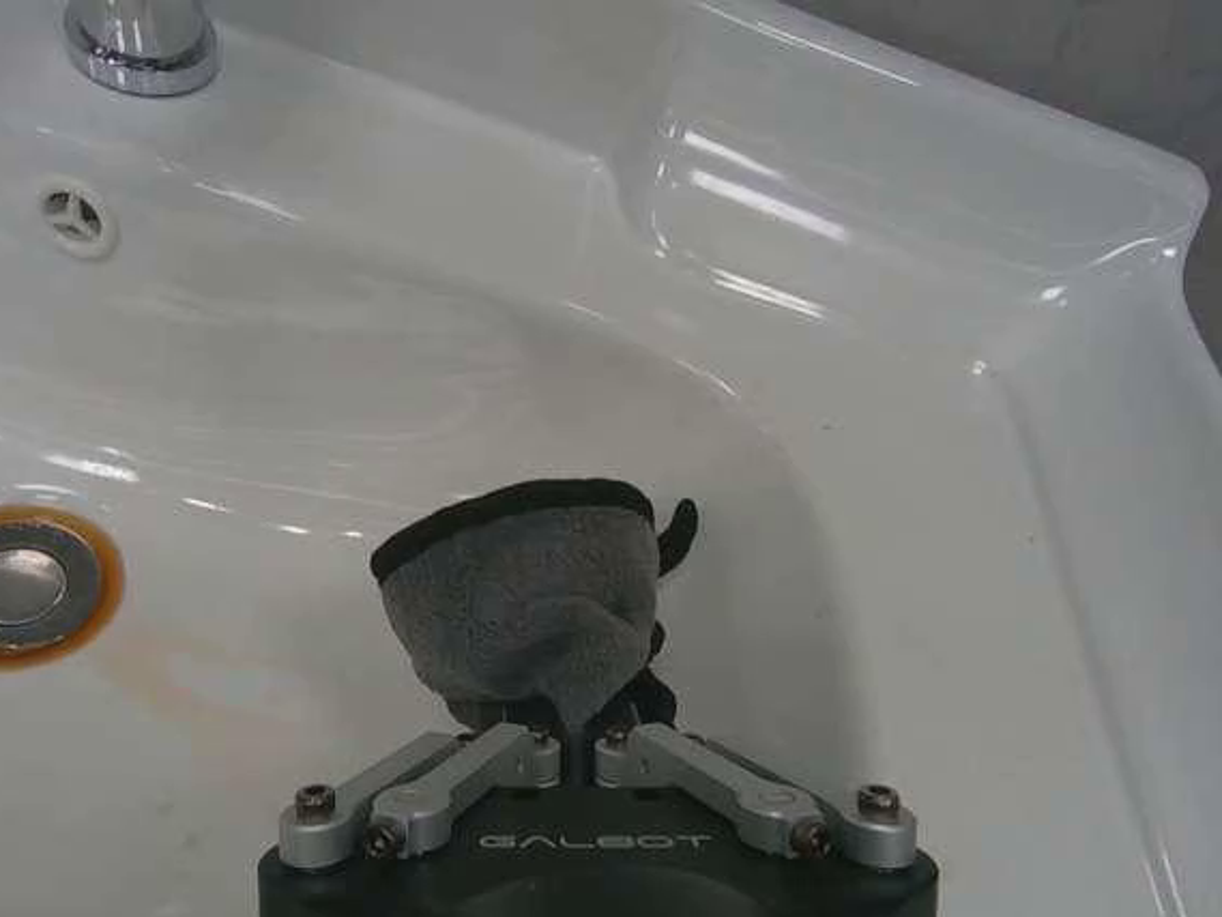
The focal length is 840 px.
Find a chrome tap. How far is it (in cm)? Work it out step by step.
Position in the image: (140, 46)
Edges: (67, 49), (217, 49)
Apparent size = 217 - 67 = 150 px
True size ≈ 4.8 cm
Depth = focal length · true size / apparent size = 840 · 4.8 / 150 = 26.9 cm
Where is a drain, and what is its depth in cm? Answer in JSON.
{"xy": [13, 587], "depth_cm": 30.7}
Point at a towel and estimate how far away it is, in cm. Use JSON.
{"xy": [525, 604], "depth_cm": 19.2}
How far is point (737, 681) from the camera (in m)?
0.27
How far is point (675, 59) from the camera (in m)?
0.31
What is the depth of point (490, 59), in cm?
31.9
